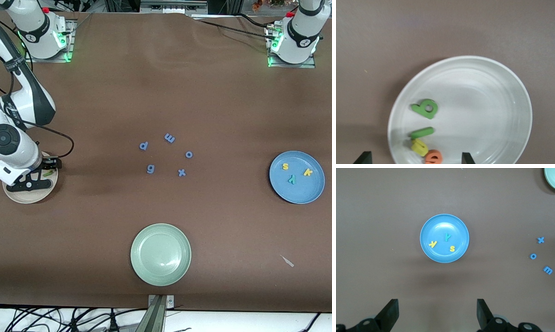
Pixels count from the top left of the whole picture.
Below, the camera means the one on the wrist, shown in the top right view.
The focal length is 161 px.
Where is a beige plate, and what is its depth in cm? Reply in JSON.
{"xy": [502, 122], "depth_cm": 23.7}
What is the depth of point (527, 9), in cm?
21.1
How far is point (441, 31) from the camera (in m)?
0.202
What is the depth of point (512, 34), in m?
0.215
